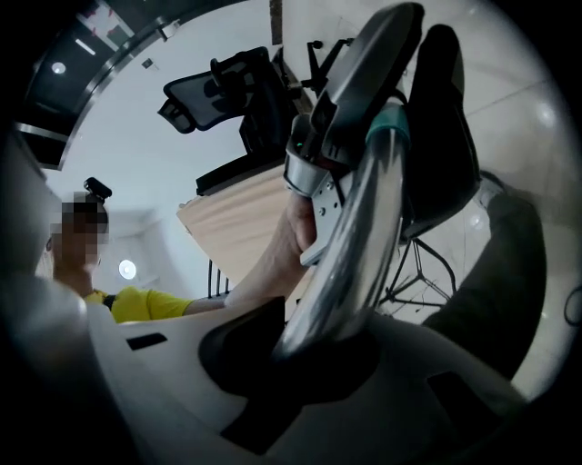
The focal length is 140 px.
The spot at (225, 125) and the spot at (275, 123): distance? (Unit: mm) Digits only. 2110
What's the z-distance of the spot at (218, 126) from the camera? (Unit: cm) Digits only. 190.1
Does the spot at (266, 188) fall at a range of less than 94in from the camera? yes
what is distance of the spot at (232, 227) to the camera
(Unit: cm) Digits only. 133.3
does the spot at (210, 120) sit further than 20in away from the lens yes
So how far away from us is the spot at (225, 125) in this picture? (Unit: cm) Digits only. 191.7
